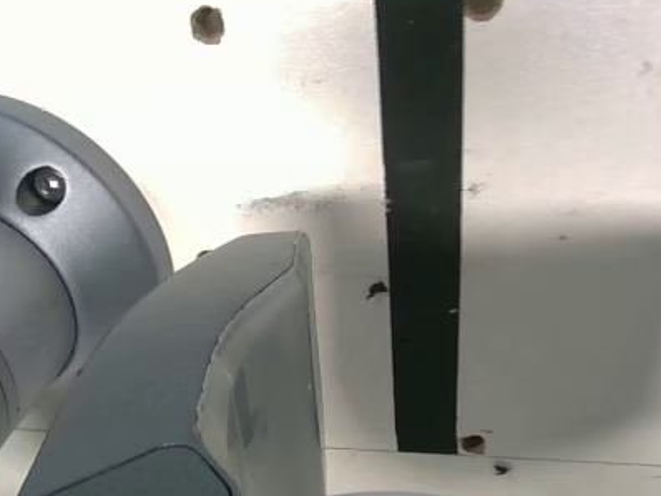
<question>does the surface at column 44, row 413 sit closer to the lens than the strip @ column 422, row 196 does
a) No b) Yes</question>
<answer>a</answer>
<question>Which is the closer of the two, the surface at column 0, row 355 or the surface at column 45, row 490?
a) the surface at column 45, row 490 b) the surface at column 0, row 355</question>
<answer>a</answer>
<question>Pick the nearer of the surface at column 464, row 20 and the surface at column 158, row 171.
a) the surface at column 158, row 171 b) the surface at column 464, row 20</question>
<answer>b</answer>
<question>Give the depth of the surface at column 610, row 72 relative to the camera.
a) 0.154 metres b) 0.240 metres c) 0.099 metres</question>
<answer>a</answer>
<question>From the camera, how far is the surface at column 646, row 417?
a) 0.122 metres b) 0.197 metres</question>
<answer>b</answer>
